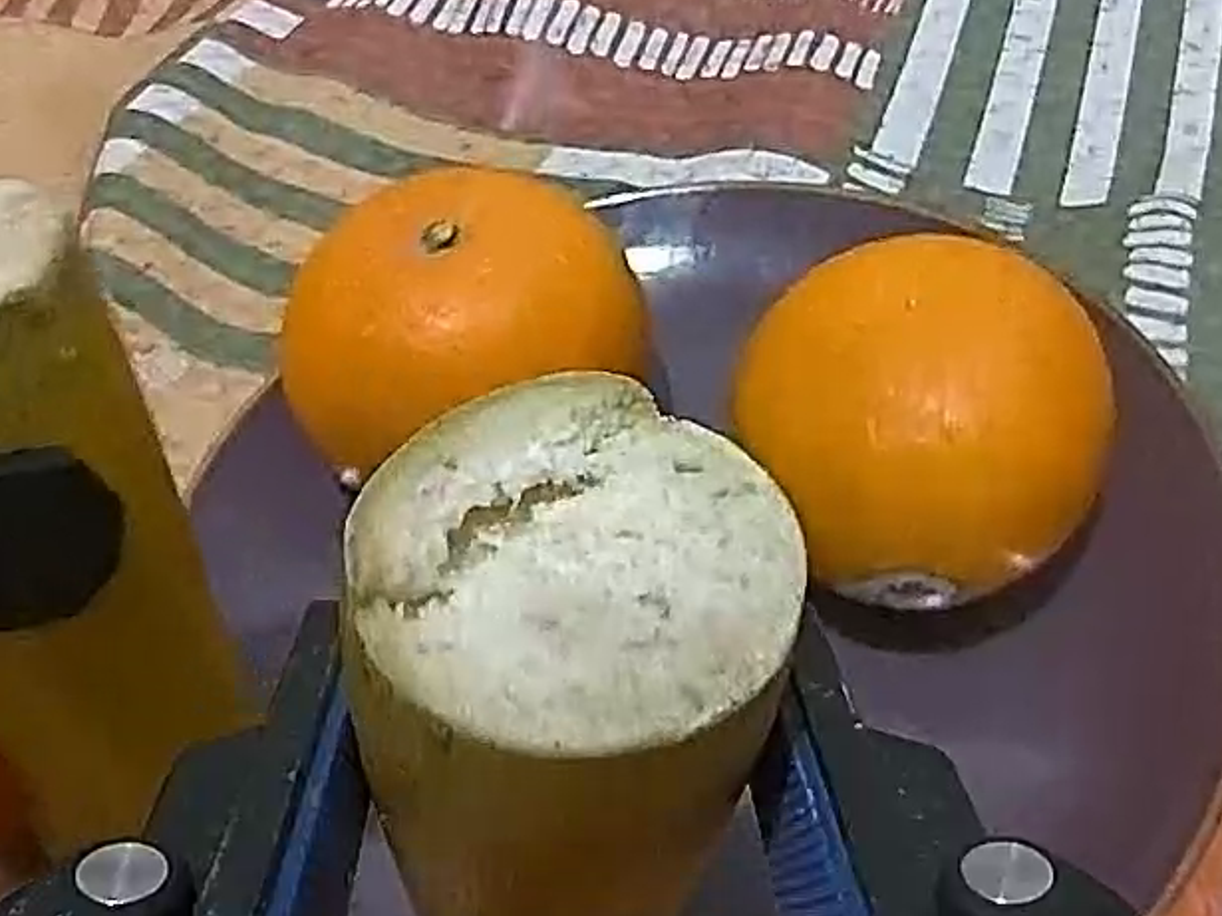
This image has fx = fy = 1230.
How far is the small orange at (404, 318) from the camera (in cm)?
22.1
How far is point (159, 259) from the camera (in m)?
0.289
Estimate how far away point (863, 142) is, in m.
0.288
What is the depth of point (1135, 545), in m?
0.188
